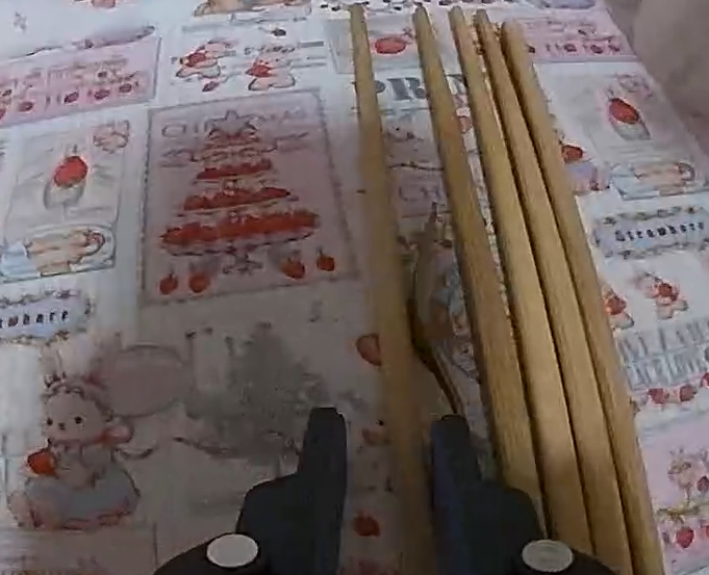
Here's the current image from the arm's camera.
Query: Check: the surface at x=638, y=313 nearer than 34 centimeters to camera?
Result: yes
